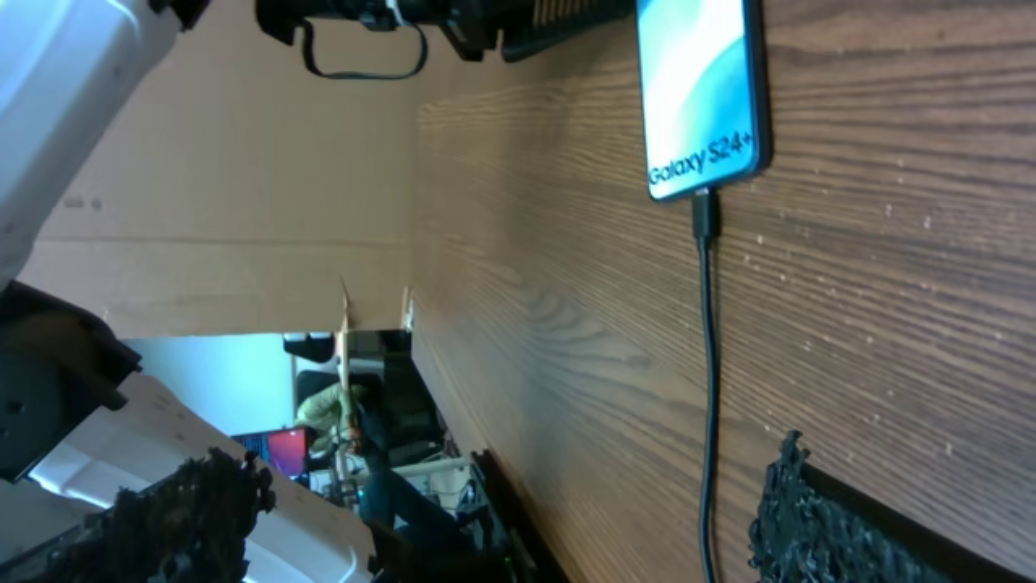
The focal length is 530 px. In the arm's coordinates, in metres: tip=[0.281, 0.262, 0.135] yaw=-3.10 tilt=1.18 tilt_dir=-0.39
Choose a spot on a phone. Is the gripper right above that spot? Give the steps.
Phone: at (700, 34)
Where the gripper would land: (967, 403)
Error right in the image ≈ -0.103 m
Error up in the image ≈ 0.148 m
Image right, in the arm's axes = (cos(yaw), sin(yaw)) = (cos(-3.10), sin(-3.10)) = (-0.999, -0.042)
Image up, in the arm's axes = (-sin(yaw), cos(yaw)) = (0.042, -0.999)
Move = error right × image right + error up × image up = -0.103 × (-0.999, -0.042) + 0.148 × (0.042, -0.999) = (0.109, -0.144) m
Target = tip + move = (0.281, 0.262) + (0.109, -0.144) = (0.390, 0.118) m
Distance to move = √(0.109² + (-0.144)²) = 0.181 m
Lined up (within 0.02 m)? 0.181 ≥ 0.02, so no
